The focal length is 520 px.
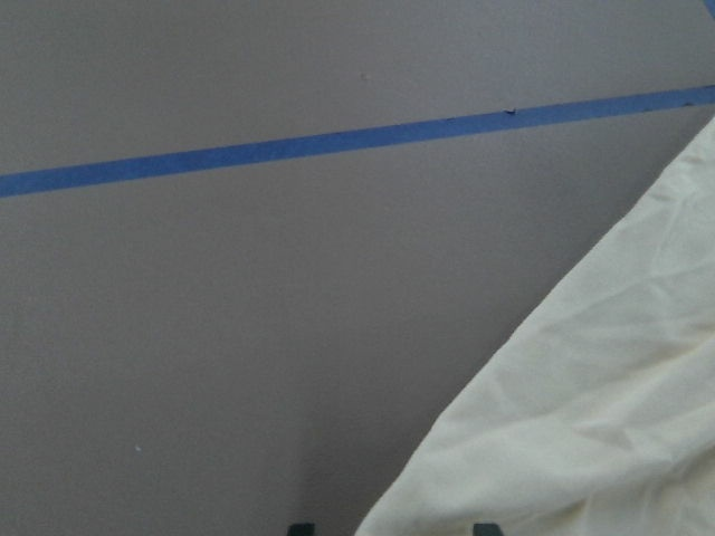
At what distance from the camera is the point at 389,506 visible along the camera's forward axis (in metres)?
0.159

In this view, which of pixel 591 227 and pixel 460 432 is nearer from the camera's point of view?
pixel 460 432

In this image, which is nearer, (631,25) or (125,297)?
(125,297)

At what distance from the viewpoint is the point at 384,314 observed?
0.622ft

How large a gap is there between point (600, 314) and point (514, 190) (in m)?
0.060

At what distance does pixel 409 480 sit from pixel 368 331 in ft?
0.170

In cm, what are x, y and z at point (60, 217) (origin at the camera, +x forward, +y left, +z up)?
(19.5, 11.1, 2.0)

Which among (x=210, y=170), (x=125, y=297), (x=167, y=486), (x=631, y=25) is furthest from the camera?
(x=631, y=25)

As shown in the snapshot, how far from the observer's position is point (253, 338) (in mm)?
182

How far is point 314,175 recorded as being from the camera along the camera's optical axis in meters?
0.210

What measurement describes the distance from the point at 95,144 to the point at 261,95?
70 millimetres

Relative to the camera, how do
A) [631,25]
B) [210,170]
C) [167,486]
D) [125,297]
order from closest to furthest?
[167,486] < [125,297] < [210,170] < [631,25]

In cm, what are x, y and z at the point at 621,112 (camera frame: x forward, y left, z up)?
(23.7, -12.0, 7.3)

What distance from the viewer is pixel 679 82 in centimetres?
24.7

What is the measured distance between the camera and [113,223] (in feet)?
0.640

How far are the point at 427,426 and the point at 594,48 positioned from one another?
0.200 meters

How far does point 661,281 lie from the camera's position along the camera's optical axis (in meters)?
0.200

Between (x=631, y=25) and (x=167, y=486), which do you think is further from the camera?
(x=631, y=25)

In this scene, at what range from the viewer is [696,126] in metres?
0.237

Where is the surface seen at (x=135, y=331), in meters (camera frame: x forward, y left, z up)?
(0.180, 0.077, -0.021)

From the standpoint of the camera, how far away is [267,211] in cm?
20.2

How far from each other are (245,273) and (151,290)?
3.3 cm

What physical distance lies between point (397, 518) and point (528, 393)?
0.061 meters
